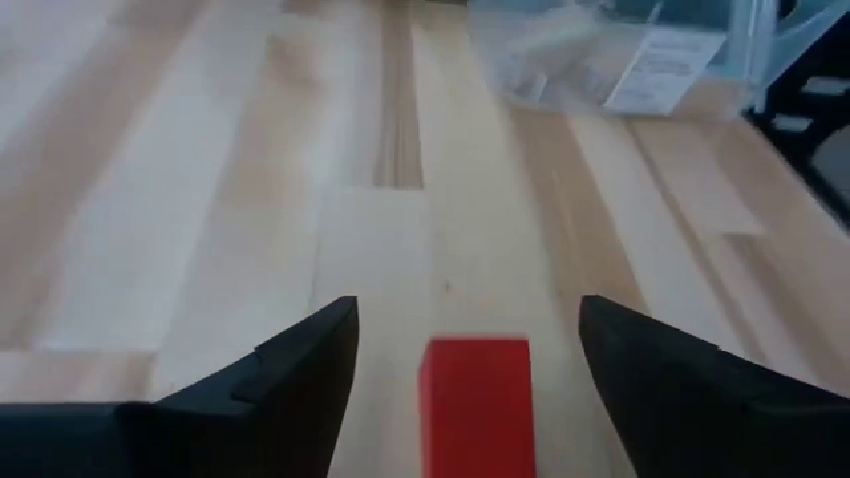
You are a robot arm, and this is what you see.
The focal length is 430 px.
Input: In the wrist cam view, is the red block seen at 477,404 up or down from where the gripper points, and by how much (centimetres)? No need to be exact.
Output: 3 centimetres down
